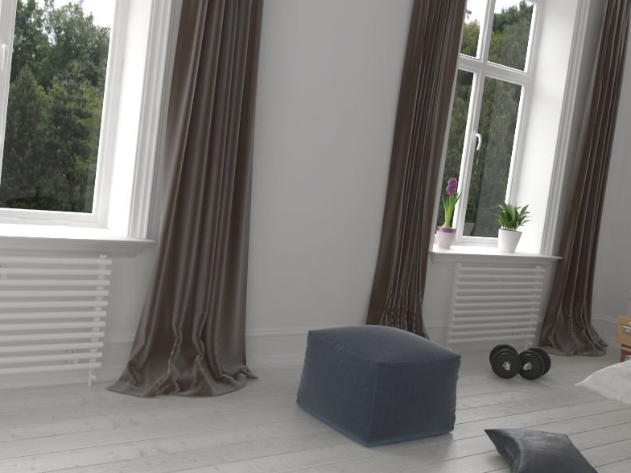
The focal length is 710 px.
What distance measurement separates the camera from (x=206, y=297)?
342 cm

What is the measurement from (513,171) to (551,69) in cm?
80

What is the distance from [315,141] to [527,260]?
202cm

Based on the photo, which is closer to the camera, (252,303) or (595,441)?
(595,441)

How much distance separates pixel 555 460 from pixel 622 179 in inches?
136

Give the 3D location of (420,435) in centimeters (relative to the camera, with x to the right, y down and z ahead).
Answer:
(45, 86, 310)

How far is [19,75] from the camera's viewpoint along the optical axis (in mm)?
3295

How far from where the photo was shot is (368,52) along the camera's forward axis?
4002mm

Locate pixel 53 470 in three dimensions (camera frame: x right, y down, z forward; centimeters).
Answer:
(-88, 79, 243)

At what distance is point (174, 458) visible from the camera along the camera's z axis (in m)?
2.63

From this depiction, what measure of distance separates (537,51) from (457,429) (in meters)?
3.21

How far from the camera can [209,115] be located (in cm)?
331

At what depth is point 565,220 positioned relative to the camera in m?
5.20

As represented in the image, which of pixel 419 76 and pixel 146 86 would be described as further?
pixel 419 76

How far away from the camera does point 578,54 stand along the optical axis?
5112 mm

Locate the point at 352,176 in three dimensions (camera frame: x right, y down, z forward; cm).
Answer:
(21, -34, 407)

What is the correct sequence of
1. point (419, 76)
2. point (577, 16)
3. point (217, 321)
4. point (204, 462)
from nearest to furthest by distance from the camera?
point (204, 462)
point (217, 321)
point (419, 76)
point (577, 16)

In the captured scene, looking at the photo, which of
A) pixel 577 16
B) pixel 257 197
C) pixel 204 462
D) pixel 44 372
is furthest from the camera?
pixel 577 16

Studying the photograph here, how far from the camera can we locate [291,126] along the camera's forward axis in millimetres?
3781

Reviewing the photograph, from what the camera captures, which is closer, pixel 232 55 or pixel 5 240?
pixel 5 240

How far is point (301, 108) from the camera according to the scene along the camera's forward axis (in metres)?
3.80

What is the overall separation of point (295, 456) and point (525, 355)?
6.70ft

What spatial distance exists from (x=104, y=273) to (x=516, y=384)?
8.00 feet
